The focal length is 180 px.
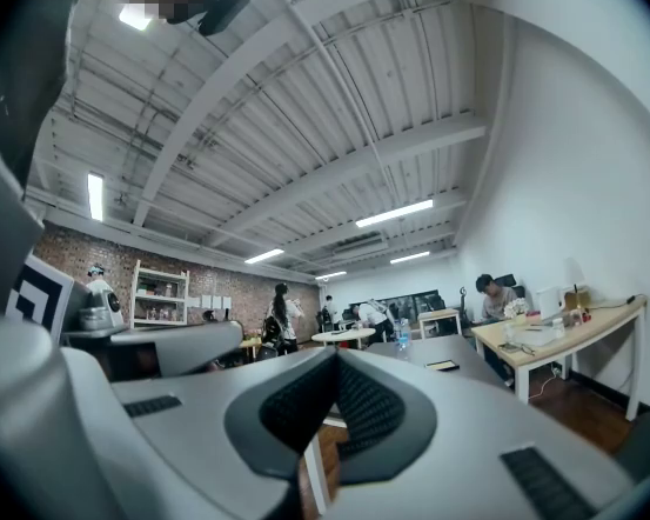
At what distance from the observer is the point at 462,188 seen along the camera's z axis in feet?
9.091

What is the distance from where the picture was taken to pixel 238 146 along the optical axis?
1867 millimetres

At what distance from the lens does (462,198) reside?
2783mm

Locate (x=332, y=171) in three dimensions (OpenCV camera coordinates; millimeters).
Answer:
(84, -1186, 2199)

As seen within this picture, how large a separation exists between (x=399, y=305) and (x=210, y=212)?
18.567ft

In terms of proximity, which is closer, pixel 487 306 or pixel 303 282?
pixel 487 306

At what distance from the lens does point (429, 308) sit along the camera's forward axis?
494.3cm

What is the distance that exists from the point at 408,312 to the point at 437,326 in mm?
1047

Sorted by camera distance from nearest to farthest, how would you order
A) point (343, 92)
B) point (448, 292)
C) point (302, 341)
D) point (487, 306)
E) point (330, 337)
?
point (343, 92) < point (487, 306) < point (330, 337) < point (448, 292) < point (302, 341)

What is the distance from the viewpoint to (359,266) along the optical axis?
18.649ft

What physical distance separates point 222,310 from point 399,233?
17.103 ft

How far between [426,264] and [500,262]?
283.4cm

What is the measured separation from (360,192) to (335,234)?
1.342m

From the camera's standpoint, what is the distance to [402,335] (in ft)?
4.433

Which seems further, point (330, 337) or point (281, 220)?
point (281, 220)

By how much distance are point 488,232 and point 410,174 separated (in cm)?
176.0

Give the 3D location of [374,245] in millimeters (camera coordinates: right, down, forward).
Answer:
(1306, -389, 4544)

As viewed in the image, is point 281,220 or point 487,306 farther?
point 281,220

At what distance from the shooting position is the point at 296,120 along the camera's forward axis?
164.4 centimetres

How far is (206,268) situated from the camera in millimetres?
4076

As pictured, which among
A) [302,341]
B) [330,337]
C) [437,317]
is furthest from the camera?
[302,341]

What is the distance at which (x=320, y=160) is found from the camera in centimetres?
220.2

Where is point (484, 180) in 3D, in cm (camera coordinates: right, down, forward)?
(248.8, -124.2, 200.2)
